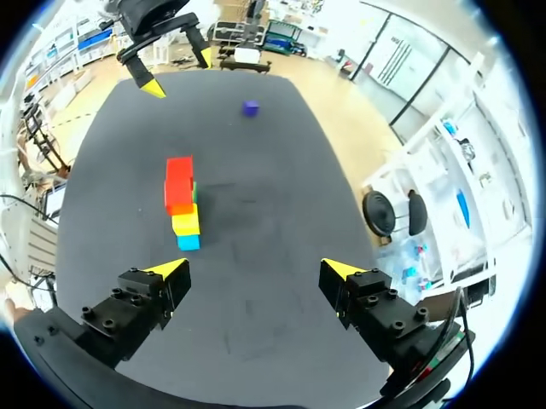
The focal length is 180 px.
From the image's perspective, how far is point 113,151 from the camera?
11.49 inches

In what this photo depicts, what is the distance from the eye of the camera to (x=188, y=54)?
191.1cm

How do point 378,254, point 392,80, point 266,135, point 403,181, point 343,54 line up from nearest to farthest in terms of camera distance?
point 266,135
point 378,254
point 403,181
point 392,80
point 343,54

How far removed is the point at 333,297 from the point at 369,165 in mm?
1965

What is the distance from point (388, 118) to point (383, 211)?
8.132 feet

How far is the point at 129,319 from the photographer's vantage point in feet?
0.121

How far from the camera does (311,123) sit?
483 mm

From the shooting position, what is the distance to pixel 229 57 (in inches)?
70.01

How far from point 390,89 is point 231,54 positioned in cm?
262.0

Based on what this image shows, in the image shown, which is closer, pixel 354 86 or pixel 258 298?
pixel 258 298

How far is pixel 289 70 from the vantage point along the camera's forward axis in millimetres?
2228

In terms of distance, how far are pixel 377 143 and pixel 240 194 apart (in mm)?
2334

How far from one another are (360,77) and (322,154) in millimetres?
3545

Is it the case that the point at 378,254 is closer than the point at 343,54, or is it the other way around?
the point at 378,254

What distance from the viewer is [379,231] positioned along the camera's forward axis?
0.878 m

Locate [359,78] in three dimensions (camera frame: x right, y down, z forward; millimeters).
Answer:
(1913, -2342, 2552)

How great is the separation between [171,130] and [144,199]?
176mm

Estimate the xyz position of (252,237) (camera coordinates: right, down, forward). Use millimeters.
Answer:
(-16, 64, 295)

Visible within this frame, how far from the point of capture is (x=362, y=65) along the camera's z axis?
2.261 metres

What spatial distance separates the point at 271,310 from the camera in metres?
0.246

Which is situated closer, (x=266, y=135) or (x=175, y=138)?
(x=175, y=138)

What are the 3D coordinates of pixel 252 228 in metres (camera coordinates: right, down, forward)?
(-0.016, 0.051, 0.302)

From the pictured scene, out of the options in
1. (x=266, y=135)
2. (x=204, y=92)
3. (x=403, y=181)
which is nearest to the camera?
(x=266, y=135)
